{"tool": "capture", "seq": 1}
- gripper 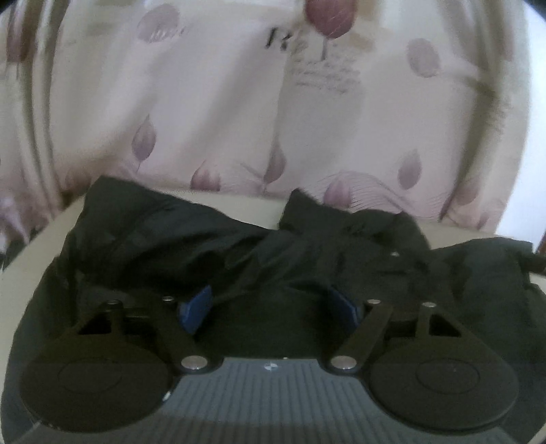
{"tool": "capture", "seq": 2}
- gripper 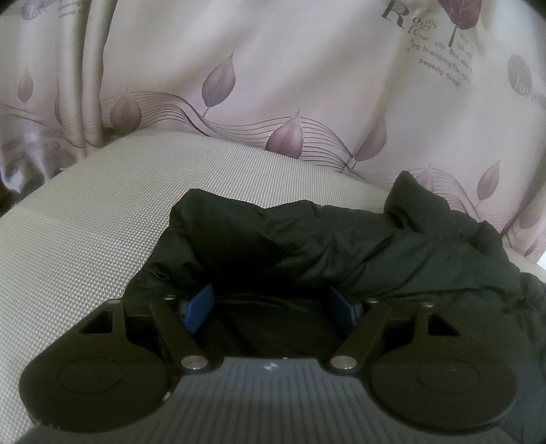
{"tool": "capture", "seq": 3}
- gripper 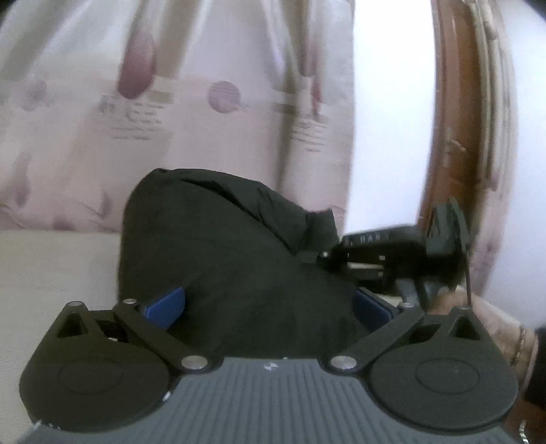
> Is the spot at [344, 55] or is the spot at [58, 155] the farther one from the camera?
the spot at [344, 55]
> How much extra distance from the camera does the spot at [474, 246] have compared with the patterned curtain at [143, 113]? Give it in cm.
67.4 centimetres
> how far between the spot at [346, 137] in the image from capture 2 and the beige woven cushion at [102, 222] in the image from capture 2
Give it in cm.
34.9 centimetres
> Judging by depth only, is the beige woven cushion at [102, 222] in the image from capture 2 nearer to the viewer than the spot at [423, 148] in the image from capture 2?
yes
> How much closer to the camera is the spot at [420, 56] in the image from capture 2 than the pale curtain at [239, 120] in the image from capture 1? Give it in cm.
17.5 centimetres
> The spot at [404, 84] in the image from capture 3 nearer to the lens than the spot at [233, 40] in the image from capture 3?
no
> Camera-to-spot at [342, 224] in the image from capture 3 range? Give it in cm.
77.2 centimetres
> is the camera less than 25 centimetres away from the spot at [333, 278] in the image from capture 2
yes
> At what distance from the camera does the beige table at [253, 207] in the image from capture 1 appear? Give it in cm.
43.4 centimetres
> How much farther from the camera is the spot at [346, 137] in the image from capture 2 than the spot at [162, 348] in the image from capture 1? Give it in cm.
30.2 centimetres
